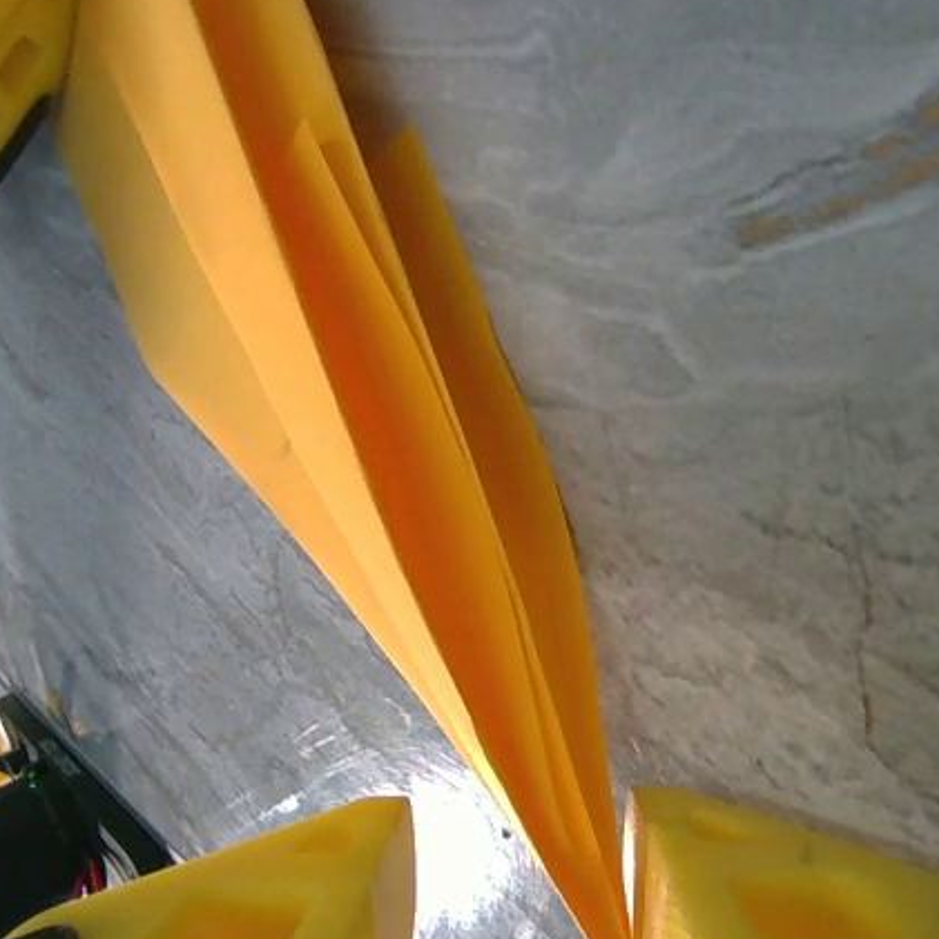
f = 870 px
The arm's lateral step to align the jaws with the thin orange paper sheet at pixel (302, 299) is 24 millimetres to the left.
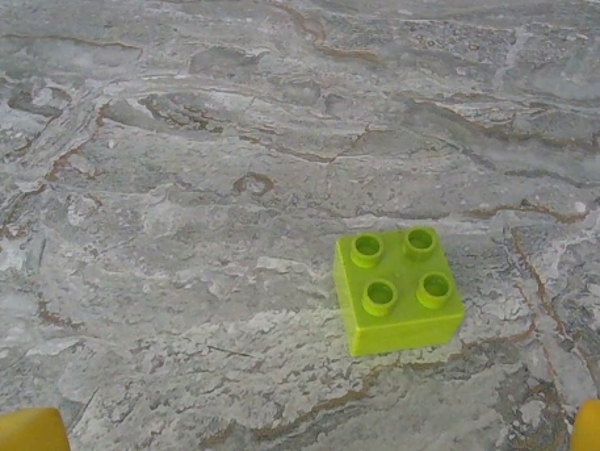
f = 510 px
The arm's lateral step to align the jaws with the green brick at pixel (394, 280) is 22 millimetres to the right.
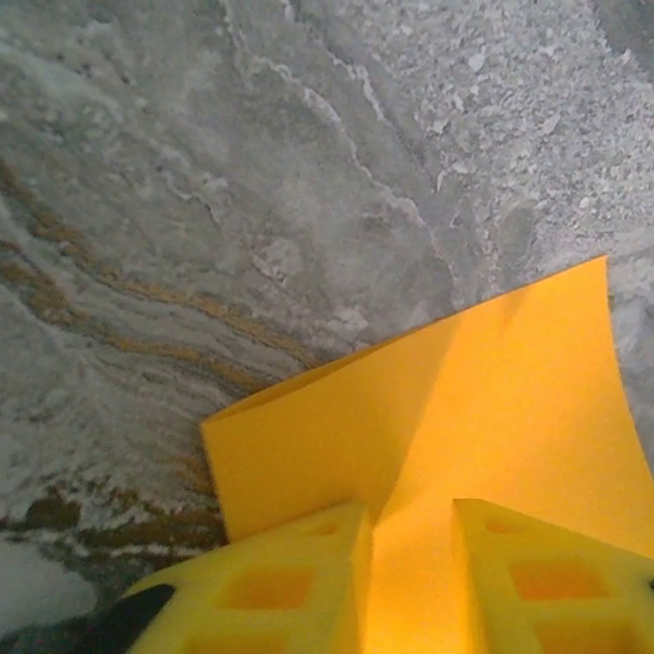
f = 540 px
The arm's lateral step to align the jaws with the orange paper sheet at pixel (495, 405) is 18 millimetres to the right.
